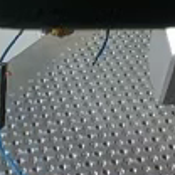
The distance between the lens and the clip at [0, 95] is 38.4 cm.
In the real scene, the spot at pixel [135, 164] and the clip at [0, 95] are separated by 21.6 cm, point to point.
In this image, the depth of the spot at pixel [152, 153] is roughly 56.6 cm.
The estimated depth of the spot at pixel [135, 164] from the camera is 55.1 cm.
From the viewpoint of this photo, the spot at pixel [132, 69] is 70.3 cm away.
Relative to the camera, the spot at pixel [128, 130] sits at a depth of 59.5 cm.
